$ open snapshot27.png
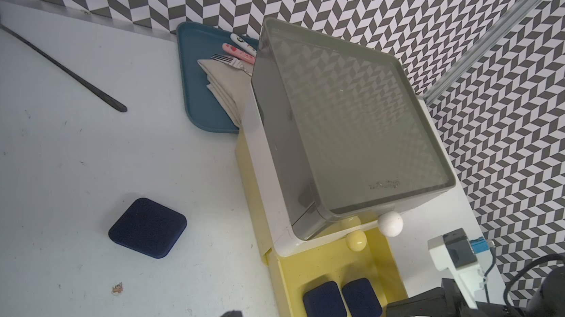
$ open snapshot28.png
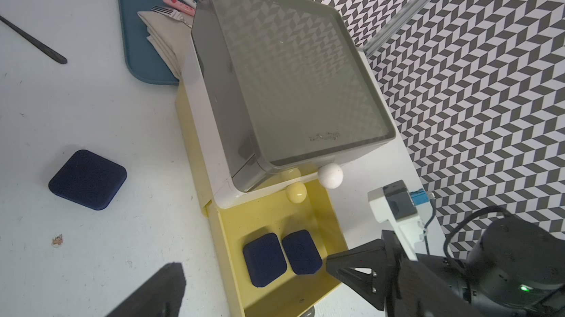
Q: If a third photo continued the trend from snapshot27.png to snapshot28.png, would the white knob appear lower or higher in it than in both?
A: Higher
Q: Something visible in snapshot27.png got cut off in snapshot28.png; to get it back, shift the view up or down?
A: Up
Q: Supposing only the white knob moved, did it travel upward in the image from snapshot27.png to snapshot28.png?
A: Yes
